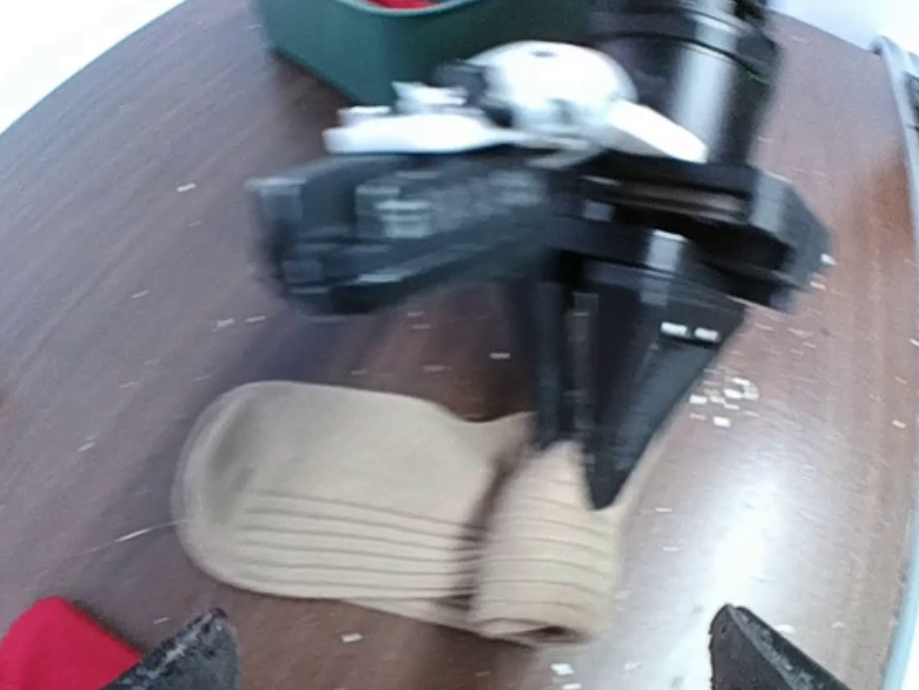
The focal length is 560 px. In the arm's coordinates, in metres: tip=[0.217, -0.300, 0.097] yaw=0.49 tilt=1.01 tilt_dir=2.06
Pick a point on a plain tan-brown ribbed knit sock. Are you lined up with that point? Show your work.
Plain tan-brown ribbed knit sock: at (372, 499)
Where the gripper would land, going straight down: (478, 662)
Error right in the image ≈ -0.037 m
Error up in the image ≈ 0.055 m
Image right, in the arm's axes = (cos(yaw), sin(yaw)) = (cos(0.49), sin(0.49)) = (0.882, 0.471)
Image up, in the arm's axes = (-sin(yaw), cos(yaw)) = (-0.471, 0.882)
Move = error right × image right + error up × image up = -0.037 × (0.882, 0.471) + 0.055 × (-0.471, 0.882) = (-0.059, 0.031) m
New position = tip + move = (0.217, -0.300) + (-0.059, 0.031) = (0.158, -0.269) m
Length of the move = √((-0.059)² + 0.031²) = 0.067 m
Lined up (within 0.02 m)? 0.067 ≥ 0.02, so no
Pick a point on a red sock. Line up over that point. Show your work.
Red sock: at (55, 659)
Where the gripper would land, going straight down: (478, 662)
Error right in the image ≈ -0.157 m
Error up in the image ≈ -0.020 m
Image right, in the arm's axes = (cos(yaw), sin(yaw)) = (cos(0.49), sin(0.49)) = (0.882, 0.471)
Image up, in the arm's axes = (-sin(yaw), cos(yaw)) = (-0.471, 0.882)
Move = error right × image right + error up × image up = -0.157 × (0.882, 0.471) + (-0.020) × (-0.471, 0.882) = (-0.129, -0.092) m
New position = tip + move = (0.217, -0.300) + (-0.129, -0.092) = (0.088, -0.392) m
Length of the move = √((-0.129)² + (-0.092)²) = 0.158 m
Lined up before moving (within 0.02 m)? 0.158 ≥ 0.02, so no
